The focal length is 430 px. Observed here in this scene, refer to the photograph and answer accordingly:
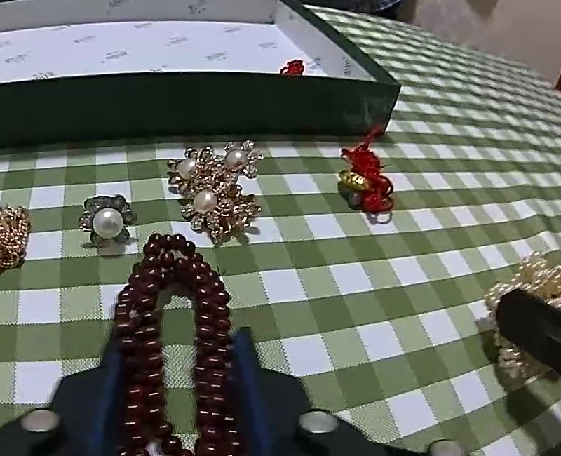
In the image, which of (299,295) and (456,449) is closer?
(456,449)

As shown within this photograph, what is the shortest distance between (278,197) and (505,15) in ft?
5.585

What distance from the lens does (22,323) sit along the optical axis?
11.8 cm

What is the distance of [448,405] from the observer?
0.434ft

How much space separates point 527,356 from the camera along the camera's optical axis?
0.137 m

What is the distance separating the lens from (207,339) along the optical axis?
0.122 metres

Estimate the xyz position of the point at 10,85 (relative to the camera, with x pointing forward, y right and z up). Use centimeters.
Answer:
(15.8, -11.7, 6.6)

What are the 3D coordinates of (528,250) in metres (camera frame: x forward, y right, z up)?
(0.209, 0.138, -0.011)

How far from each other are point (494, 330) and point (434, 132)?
0.161 meters

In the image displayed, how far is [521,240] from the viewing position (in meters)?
0.214

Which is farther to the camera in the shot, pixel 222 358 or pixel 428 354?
pixel 428 354

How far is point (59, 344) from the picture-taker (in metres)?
0.117

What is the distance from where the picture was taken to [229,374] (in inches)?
4.41

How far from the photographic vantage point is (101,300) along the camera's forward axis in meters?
0.132

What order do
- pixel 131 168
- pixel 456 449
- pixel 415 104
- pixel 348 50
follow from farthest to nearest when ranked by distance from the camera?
pixel 415 104
pixel 348 50
pixel 131 168
pixel 456 449

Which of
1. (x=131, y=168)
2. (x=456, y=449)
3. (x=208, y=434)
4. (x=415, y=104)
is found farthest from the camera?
(x=415, y=104)

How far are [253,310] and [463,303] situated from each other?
9.1 cm

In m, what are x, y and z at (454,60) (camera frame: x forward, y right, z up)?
(0.458, 0.216, 0.193)

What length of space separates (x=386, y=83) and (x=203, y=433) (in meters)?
0.201

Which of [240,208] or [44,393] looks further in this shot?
[240,208]

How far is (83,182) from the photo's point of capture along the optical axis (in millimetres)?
172

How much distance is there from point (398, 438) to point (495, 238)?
0.428ft

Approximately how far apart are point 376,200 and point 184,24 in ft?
0.832
